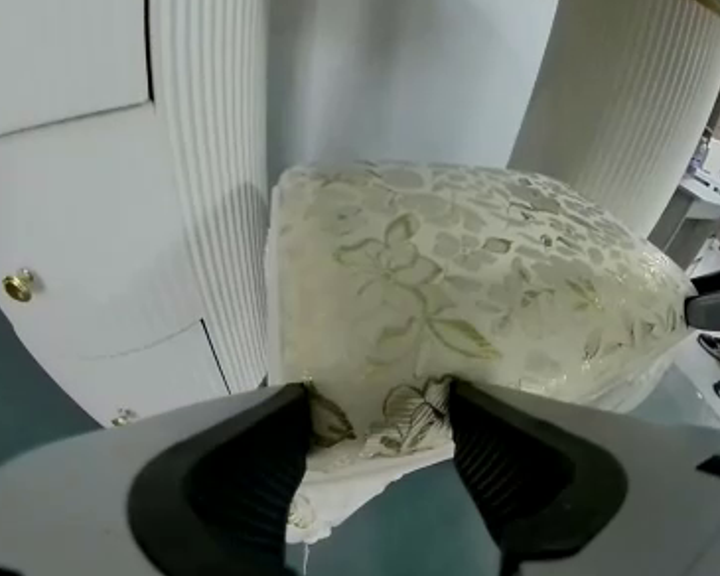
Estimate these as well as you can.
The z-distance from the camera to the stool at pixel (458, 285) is 113 millimeters.
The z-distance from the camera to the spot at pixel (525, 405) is 76 millimeters.
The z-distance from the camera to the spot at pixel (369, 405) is 98 millimeters.
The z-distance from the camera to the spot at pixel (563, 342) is 106 millimeters.
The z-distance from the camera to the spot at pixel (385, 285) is 113 millimeters.
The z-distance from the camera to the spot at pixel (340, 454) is 103 millimeters.
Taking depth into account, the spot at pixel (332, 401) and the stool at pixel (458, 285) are 63 millimeters apart.
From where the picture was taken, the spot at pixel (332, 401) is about 99 millimeters away.
